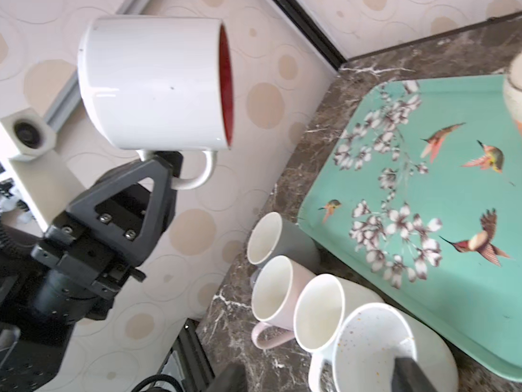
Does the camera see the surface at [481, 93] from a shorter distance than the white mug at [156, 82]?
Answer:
No.
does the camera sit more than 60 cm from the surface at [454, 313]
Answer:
No.
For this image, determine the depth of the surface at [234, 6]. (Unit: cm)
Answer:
74.3 cm.
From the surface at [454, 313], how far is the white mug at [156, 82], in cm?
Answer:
33.3 cm.
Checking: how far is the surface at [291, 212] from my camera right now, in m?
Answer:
0.661 m.
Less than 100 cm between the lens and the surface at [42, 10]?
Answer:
Yes.
